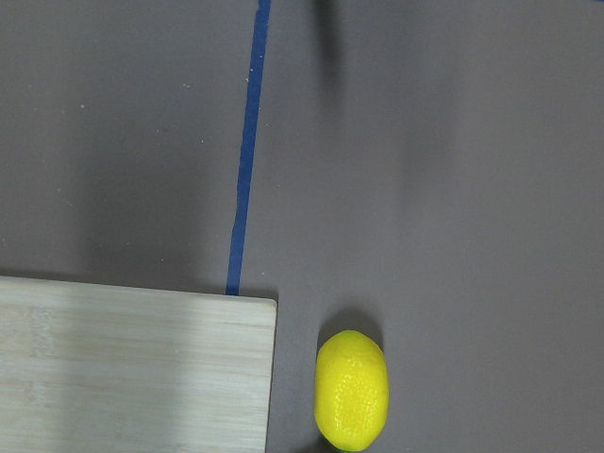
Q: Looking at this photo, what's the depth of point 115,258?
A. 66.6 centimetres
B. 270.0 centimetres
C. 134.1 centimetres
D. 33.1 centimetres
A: D. 33.1 centimetres
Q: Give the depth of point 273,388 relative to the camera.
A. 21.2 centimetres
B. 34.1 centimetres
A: B. 34.1 centimetres
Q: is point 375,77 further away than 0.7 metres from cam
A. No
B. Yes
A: A. No
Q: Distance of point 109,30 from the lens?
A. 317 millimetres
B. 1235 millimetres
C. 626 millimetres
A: A. 317 millimetres
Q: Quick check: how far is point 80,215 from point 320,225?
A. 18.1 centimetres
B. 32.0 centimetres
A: A. 18.1 centimetres
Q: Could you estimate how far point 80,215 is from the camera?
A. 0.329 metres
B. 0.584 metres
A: A. 0.329 metres
